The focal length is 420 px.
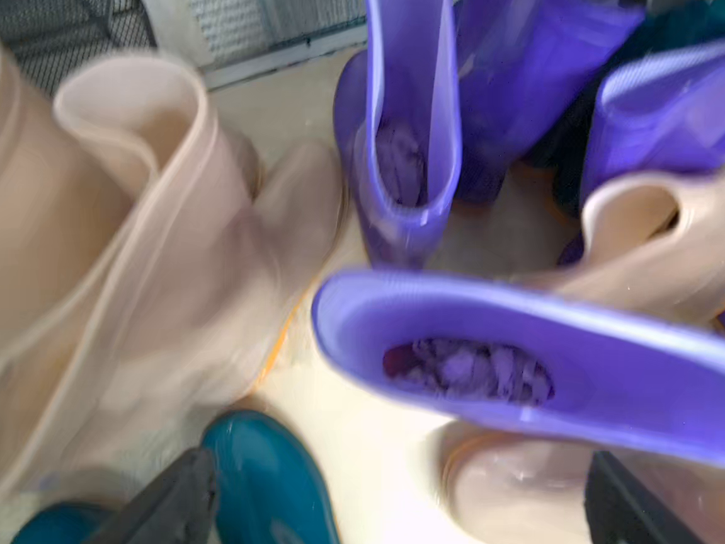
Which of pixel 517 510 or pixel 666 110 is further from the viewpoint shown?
pixel 517 510

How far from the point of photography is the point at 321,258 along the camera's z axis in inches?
16.24

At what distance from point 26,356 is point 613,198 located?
254 millimetres

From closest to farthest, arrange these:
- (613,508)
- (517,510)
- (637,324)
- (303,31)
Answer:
(613,508) < (637,324) < (517,510) < (303,31)

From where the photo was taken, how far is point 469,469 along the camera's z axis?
0.350 metres

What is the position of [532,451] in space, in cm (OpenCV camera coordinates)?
(14.1, 13.6, 34.7)

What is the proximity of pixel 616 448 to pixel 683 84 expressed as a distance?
0.244m

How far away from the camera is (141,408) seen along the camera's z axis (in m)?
0.202

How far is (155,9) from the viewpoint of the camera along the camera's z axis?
0.419m

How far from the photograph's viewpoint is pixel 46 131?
20.2 centimetres

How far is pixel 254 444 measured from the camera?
14.23 inches

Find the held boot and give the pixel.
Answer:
[524,62]

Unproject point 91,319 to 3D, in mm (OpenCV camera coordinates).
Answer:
(-86, 13, 148)

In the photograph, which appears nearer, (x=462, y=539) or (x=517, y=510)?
(x=517, y=510)

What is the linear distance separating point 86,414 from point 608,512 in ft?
0.527

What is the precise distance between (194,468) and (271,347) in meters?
0.306

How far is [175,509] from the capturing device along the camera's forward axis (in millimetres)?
88

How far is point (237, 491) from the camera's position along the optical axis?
0.351 meters
